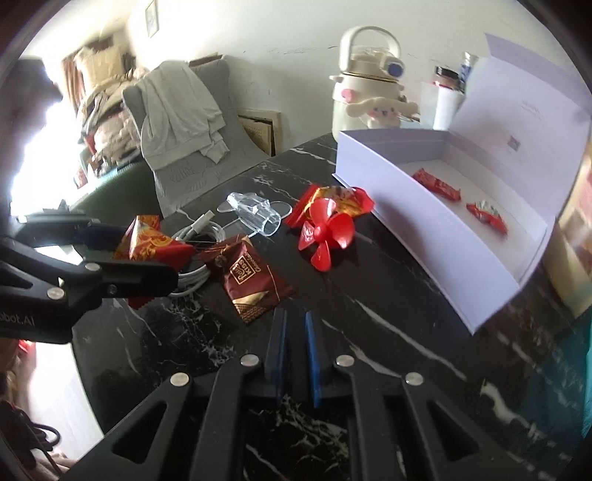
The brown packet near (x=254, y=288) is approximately 4 centimeters in width.
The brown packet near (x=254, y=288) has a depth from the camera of 16 centimeters.
